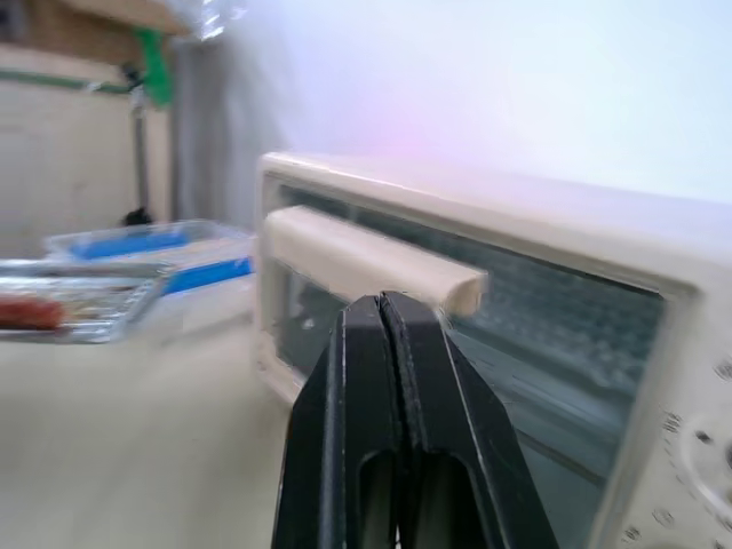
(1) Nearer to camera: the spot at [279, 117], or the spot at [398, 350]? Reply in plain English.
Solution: the spot at [398, 350]
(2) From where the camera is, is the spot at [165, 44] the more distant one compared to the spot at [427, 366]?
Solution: yep
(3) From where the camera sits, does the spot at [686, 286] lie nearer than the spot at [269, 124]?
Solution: yep
